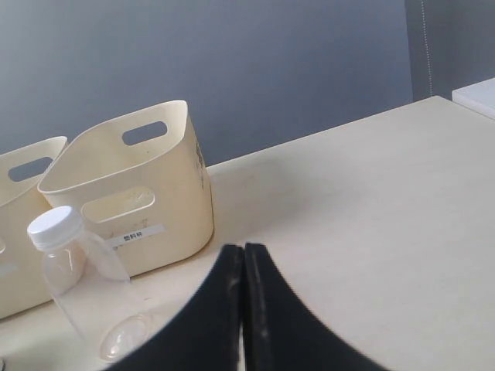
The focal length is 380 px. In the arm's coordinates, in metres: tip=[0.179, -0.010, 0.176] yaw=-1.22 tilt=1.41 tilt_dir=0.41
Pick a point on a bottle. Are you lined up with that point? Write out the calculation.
Bottle: pixel (86, 281)
Going straight down, the gripper lands: below the image
Offset right in the image: about -0.177 m
Offset up in the image: about 0.149 m
Image right, in the arm's axes = (cos(yaw), sin(yaw)) = (cos(-1.22), sin(-1.22)) = (0.344, -0.939)
Image up, in the arm's axes = (-sin(yaw), cos(yaw)) = (0.939, 0.344)
Move = offset right * image right + offset up * image up = -0.177 * (0.344, -0.939) + 0.149 * (0.939, 0.344) = (0.079, 0.217) m
New position = tip + move = (0.179, -0.010) + (0.079, 0.217) = (0.258, 0.207) m
Length of the move = sqrt(0.079^2 + 0.217^2) = 0.231 m
Lined up (within 0.02 m)? 0.231 >= 0.02, so no
